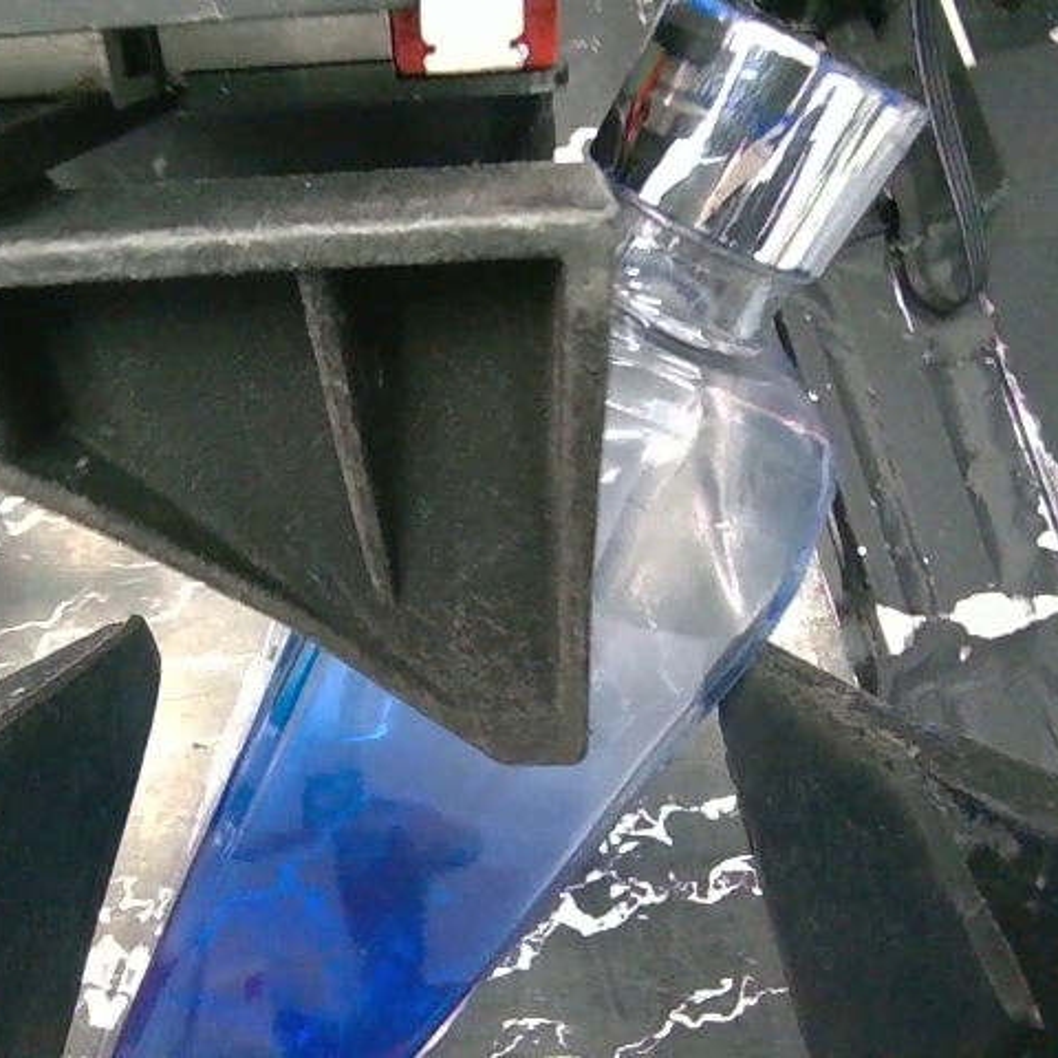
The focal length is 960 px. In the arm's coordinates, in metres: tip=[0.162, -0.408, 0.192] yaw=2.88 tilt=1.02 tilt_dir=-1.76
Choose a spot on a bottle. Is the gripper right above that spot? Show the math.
Bottle: pixel (389, 854)
Spot straight below the gripper: (430, 651)
Offset right in the image ≈ -0.006 m
Offset up in the image ≈ -0.031 m
Image right, in the arm's axes = (cos(yaw), sin(yaw)) = (cos(2.88), sin(2.88)) = (-0.966, 0.259)
Image up, in the arm's axes = (-sin(yaw), cos(yaw)) = (-0.259, -0.966)
Move = offset right × image right + offset up × image up = -0.006 × (-0.966, 0.259) + (-0.031) × (-0.259, -0.966) = (0.014, 0.028) m
New position = tip + move = (0.162, -0.408) + (0.014, 0.028) = (0.176, -0.380) m
Length of the move = √(0.014² + 0.028²) = 0.031 m
Lined up (within 0.02 m)? 0.031 ≥ 0.02, so no
